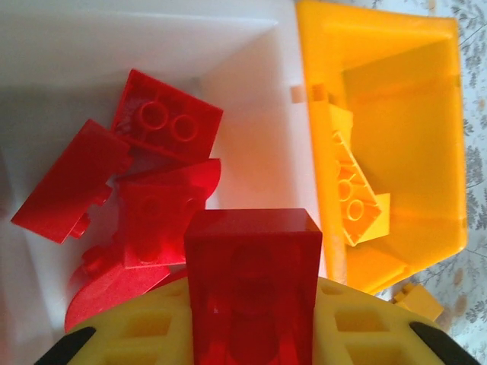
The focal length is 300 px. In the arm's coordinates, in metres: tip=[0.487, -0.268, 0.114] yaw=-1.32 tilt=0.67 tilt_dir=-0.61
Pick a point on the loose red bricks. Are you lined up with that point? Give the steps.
Loose red bricks: pixel (163, 122)
Where the gripper would land, going straight down: (251, 291)
Error right in the picture: about -0.009 m
Error up in the picture: about 0.062 m
Picture right, in the arm's axes = (cos(yaw), sin(yaw)) = (cos(-1.32), sin(-1.32)) = (0.248, -0.969)
Picture up, in the arm's axes = (-sin(yaw), cos(yaw)) = (0.969, 0.248)
Move = error right * picture right + error up * picture up = -0.009 * (0.248, -0.969) + 0.062 * (0.969, 0.248) = (0.058, 0.024) m
New position = tip + move = (0.487, -0.268) + (0.058, 0.024) = (0.545, -0.244) m
Length of the move = sqrt(0.058^2 + 0.024^2) = 0.063 m
Lined up (within 0.02 m)? 0.063 >= 0.02, so no
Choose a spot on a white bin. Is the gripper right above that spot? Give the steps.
White bin: pixel (153, 39)
Where the gripper would land, going straight down: (251, 291)
Error right in the picture: about -0.023 m
Error up in the picture: about 0.084 m
Picture right, in the arm's axes = (cos(yaw), sin(yaw)) = (cos(-1.32), sin(-1.32)) = (0.248, -0.969)
Picture up, in the arm's axes = (-sin(yaw), cos(yaw)) = (0.969, 0.248)
Move = error right * picture right + error up * picture up = -0.023 * (0.248, -0.969) + 0.084 * (0.969, 0.248) = (0.076, 0.043) m
New position = tip + move = (0.487, -0.268) + (0.076, 0.043) = (0.563, -0.225) m
Length of the move = sqrt(0.076^2 + 0.043^2) = 0.087 m
Lined up (within 0.02 m)? 0.087 >= 0.02, so no
